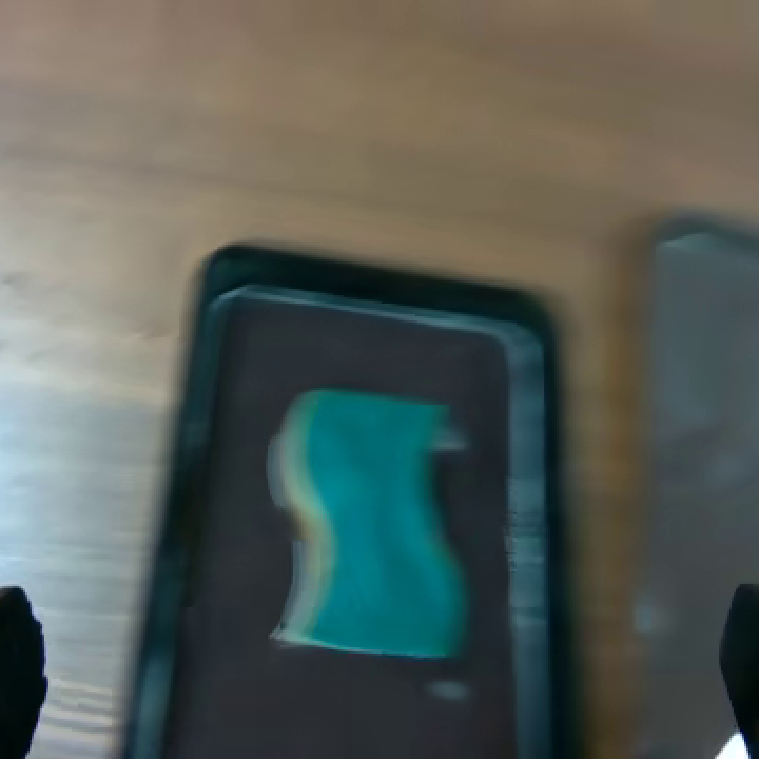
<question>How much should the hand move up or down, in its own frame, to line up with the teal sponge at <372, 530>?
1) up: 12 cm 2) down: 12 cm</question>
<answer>2</answer>
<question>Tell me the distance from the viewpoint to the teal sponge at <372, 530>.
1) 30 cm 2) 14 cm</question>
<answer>1</answer>
